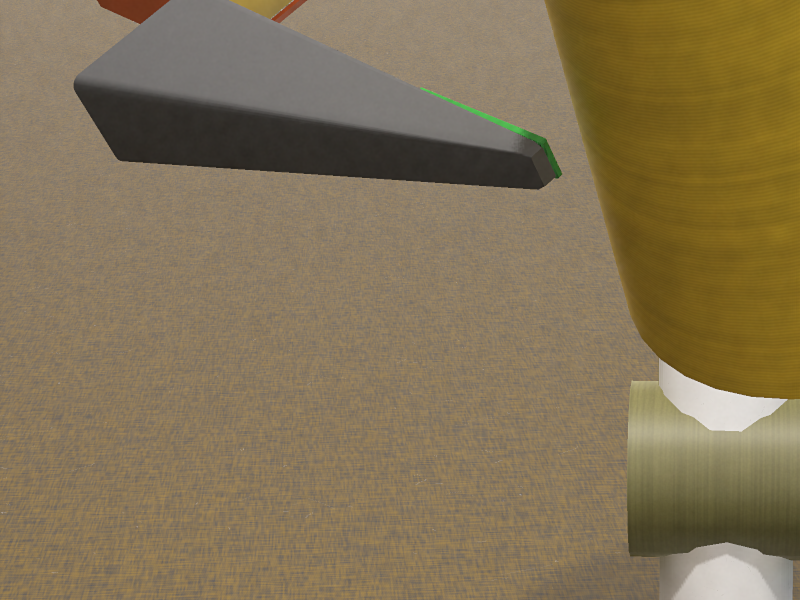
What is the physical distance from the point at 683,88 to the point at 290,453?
1077 millimetres

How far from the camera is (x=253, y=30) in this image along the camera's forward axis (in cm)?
40.0

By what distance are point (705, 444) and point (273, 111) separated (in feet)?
1.770

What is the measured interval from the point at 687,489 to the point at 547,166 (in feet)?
1.826

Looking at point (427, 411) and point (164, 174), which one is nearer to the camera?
point (427, 411)

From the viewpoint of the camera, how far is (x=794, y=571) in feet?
3.804

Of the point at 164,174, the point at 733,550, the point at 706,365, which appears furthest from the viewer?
the point at 164,174

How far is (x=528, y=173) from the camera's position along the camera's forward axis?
1.154 feet

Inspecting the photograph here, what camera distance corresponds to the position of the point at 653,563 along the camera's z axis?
3.861 feet

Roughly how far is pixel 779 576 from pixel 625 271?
56.5cm

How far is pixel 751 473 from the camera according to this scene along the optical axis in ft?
2.916

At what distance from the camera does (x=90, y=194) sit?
2.355 metres

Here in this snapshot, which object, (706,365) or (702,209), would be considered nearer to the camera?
(702,209)

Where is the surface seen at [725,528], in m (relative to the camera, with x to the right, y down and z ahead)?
(0.129, 0.091, 0.896)

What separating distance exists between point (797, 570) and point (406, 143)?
2.751 feet

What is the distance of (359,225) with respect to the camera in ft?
7.034

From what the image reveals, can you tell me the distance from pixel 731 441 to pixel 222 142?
0.530 metres

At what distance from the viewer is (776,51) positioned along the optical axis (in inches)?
12.69

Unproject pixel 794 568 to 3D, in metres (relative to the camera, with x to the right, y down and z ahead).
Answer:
(0.203, 0.138, 1.164)

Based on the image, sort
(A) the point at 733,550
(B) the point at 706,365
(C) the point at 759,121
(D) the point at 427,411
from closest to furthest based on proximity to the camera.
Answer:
(C) the point at 759,121
(B) the point at 706,365
(A) the point at 733,550
(D) the point at 427,411

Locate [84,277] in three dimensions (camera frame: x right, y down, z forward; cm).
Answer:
(-27.0, -1.9, 193.6)

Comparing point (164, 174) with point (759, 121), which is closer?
point (759, 121)

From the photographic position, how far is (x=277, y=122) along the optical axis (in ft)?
1.250
